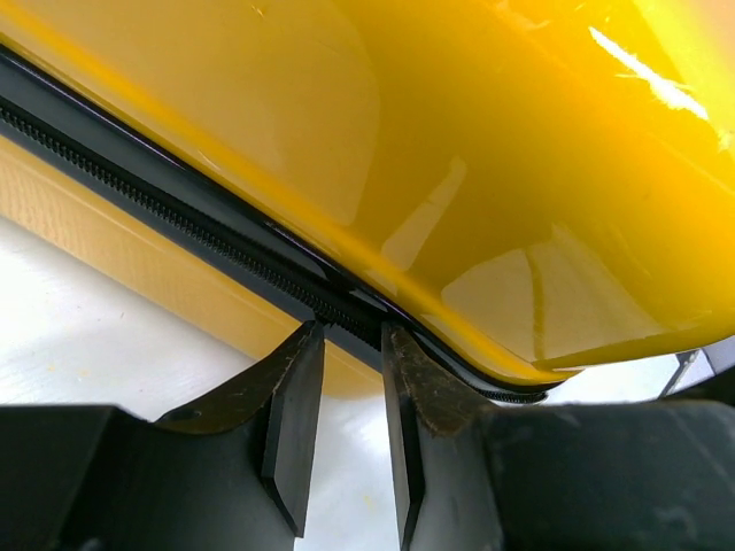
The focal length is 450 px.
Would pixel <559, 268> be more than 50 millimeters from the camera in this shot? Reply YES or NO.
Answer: YES
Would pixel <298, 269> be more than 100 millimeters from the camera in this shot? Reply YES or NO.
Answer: YES
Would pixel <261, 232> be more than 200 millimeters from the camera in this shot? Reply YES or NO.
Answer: NO
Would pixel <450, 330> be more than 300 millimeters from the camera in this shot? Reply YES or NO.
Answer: NO
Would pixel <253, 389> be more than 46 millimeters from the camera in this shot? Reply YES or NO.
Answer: YES
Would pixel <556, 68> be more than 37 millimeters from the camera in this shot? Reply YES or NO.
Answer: YES
